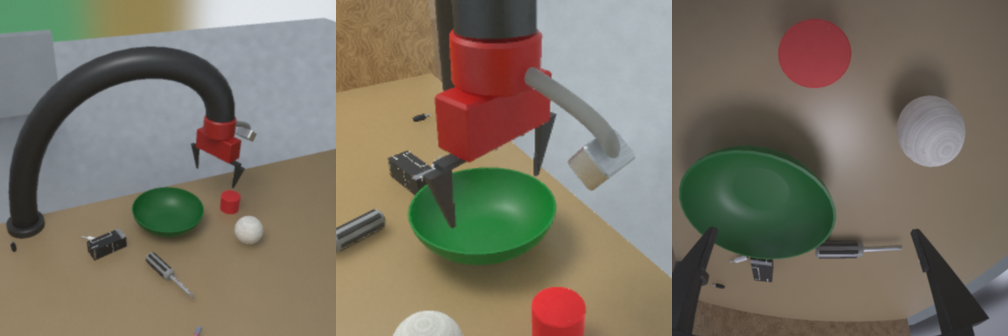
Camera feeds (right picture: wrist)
Measured sideways from the fingers, the position of the ball is 9.2 centimetres to the right.
Between the bowl and the cylinder, the end effector is closest to the cylinder.
Taken left-right from the claw, the box is located 9.3 centimetres to the left.
The Euclidean distance from the gripper fingertips to the screwdriver is 23.6 centimetres.
Horizontally, the plug located at (739, 259) is offset from the gripper to the left.
